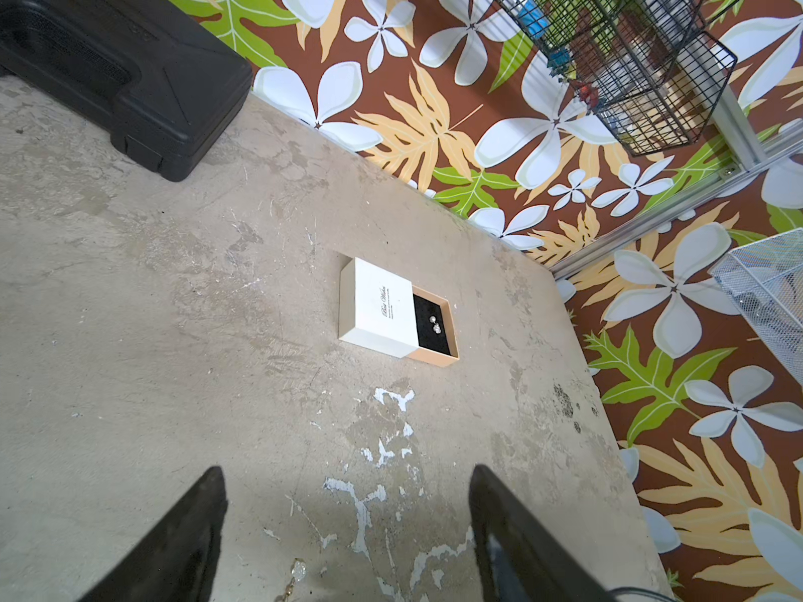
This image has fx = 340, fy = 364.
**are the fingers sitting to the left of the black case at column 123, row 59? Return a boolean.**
False

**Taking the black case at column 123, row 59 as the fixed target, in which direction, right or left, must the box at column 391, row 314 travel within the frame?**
left

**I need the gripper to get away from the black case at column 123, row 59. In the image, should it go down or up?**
down

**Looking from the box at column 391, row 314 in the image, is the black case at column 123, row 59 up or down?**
up

